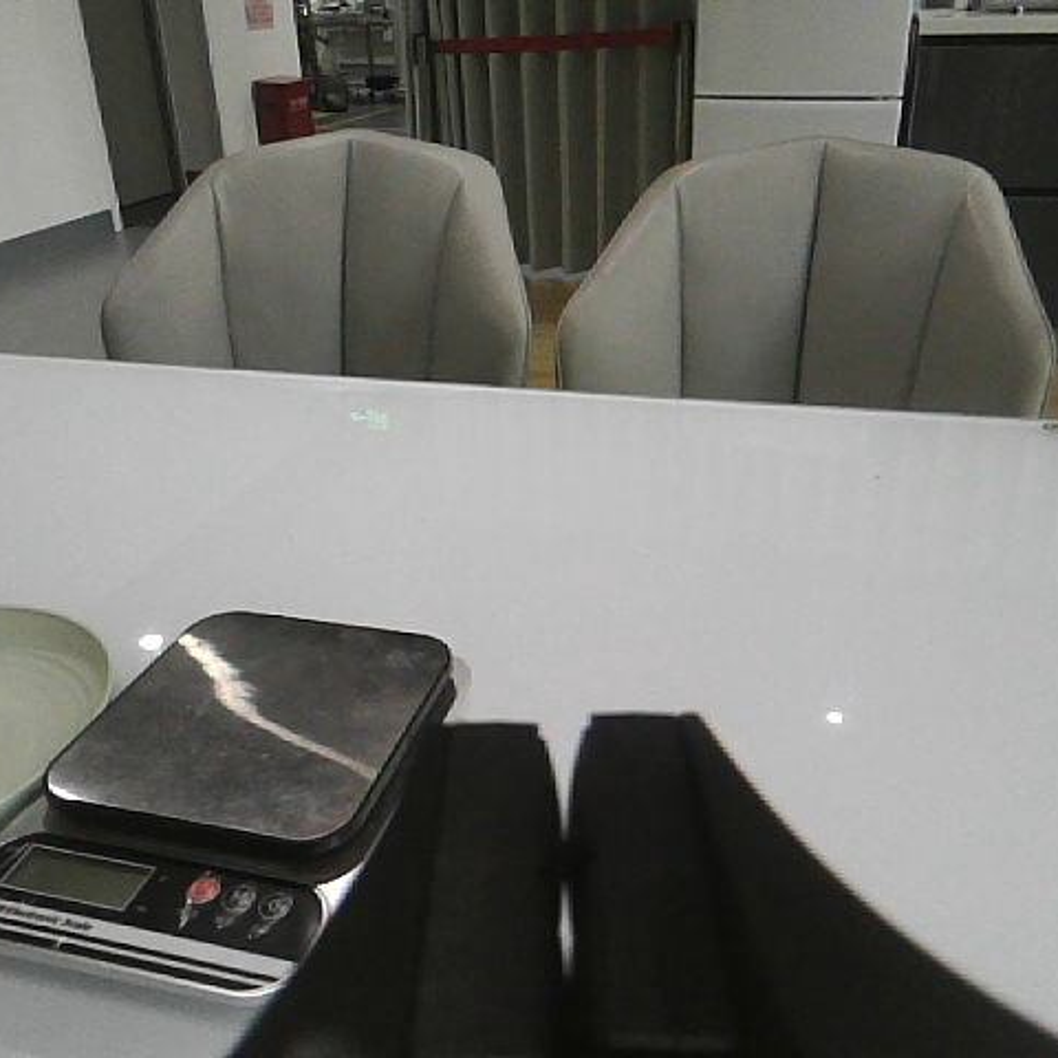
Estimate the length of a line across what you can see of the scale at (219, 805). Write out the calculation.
Physical span ≈ 19.4 cm
Edge pixels: (88, 971), (366, 629)
Span in pixels = √((366 − 88)² + (971 − 629)²) = 441 px
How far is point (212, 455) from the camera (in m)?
0.839
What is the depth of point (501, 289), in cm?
113.7
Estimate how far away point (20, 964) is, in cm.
40.6
